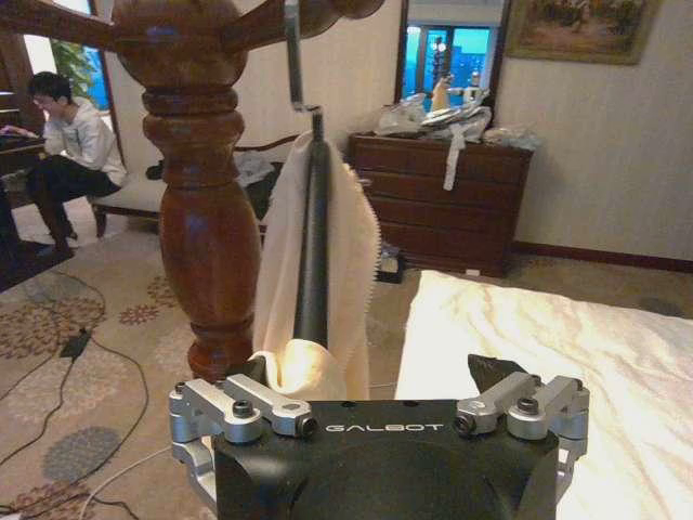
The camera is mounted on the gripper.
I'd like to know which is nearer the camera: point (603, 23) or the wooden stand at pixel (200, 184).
wooden stand at pixel (200, 184)
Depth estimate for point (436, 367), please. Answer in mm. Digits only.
1126
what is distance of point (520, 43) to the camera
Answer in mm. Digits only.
2847
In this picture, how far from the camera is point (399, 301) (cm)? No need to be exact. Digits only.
266
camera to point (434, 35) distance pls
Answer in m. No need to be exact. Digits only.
2.90
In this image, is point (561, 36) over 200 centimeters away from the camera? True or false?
true
